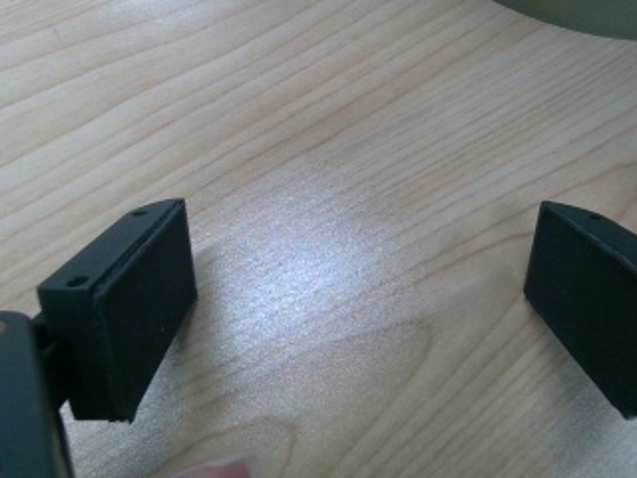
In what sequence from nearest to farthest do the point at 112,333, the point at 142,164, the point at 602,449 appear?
1. the point at 112,333
2. the point at 602,449
3. the point at 142,164

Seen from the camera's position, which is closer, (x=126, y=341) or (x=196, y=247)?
(x=126, y=341)

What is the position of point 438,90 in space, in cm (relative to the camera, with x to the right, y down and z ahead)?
(3.6, -4.4, 12.8)

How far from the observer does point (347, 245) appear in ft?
0.354

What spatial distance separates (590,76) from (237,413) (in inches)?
5.47

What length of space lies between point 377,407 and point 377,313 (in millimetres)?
21

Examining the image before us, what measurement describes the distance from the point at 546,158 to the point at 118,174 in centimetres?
11.7

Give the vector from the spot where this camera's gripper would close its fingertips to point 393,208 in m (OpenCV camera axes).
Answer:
(0.010, -0.003, 0.005)

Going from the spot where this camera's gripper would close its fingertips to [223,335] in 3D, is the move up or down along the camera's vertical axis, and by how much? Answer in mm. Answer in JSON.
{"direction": "down", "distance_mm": 27}

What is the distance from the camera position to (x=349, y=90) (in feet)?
0.420

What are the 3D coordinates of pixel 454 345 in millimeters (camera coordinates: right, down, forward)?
(31, 24, 97)

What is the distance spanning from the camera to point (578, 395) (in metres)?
0.092

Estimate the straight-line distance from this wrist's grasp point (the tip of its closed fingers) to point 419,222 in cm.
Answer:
1.7

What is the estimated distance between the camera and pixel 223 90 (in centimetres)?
12.8

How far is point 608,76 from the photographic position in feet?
0.425

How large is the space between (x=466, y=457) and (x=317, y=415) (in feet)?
0.105

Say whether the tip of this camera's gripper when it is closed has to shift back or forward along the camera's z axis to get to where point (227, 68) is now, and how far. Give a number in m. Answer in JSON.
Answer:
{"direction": "forward", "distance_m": 0.024}

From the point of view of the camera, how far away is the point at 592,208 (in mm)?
111

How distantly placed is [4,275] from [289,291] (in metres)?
0.068

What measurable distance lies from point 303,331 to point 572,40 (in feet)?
0.414

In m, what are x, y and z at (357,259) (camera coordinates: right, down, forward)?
(0.010, 0.005, 0.106)

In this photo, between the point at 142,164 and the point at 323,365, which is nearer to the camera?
the point at 323,365

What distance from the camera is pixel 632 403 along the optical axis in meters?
0.064

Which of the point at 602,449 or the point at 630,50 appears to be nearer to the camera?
the point at 602,449

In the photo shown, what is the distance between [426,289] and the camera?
10.3 centimetres

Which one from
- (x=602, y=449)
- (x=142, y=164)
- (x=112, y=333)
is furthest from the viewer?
(x=142, y=164)

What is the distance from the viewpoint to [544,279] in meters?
0.084
